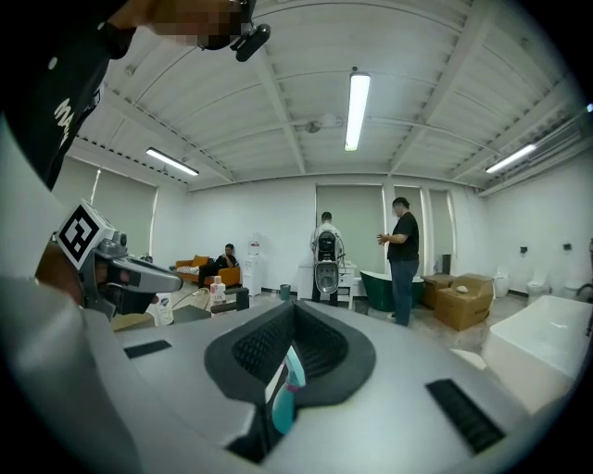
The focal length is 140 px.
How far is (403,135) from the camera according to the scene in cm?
165.5

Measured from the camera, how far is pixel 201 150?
2238 millimetres

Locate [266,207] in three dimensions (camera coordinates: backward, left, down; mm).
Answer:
(-3294, 756, -661)

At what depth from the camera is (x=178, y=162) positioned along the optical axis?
1996 mm

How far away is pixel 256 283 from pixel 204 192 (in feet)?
10.68

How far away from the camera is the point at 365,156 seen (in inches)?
96.14

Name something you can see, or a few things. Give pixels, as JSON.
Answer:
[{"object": "bottle", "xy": [288, 394]}]

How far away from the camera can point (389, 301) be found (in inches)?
78.52

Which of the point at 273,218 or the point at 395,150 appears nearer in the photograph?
the point at 395,150

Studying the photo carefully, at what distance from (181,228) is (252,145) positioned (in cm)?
347.5

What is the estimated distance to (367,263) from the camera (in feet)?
9.30

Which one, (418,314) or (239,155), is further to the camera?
(239,155)

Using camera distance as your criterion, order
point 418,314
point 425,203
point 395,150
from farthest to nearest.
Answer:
1. point 425,203
2. point 395,150
3. point 418,314

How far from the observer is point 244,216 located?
3.40 m

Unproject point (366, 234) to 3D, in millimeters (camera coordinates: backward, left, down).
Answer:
(-2880, -1502, -11)

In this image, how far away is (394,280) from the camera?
1601 millimetres

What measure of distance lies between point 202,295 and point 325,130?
3.70 m

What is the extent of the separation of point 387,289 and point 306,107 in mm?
2967
